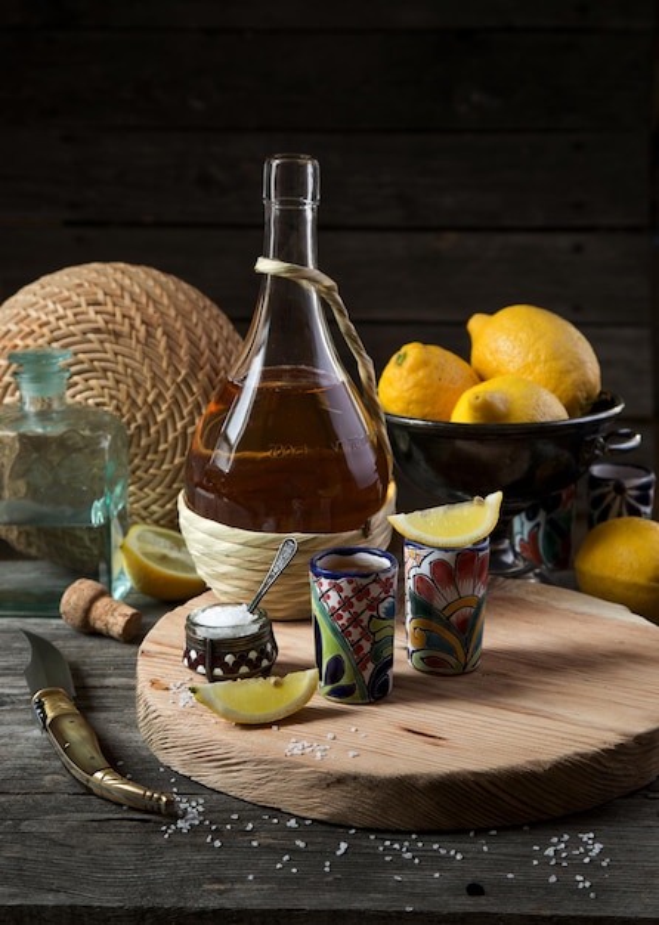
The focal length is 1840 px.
Next: overall length of the lemon near <537, 353>. In inches, please. No need to be exact. Number only. 3
Which one is closer up, the dark ceramic bowl near <504, 460> or the lemon slice near <259, 696>? lemon slice
Is the lemon near <537, 353> nearer the camera than the knife near <80, 733>, or is it the reverse? knife
Please tell me the depth of the painted ceramic shot glass near <353, 622> as seen from the camera. In inches, please. No need to be exact. Number only. 35
The length of the painted ceramic shot glass near <353, 622> is what in inches? No need to be exact. Number only. 3
how wide is the lemon slice near <259, 696>, more than 0.4 in? yes
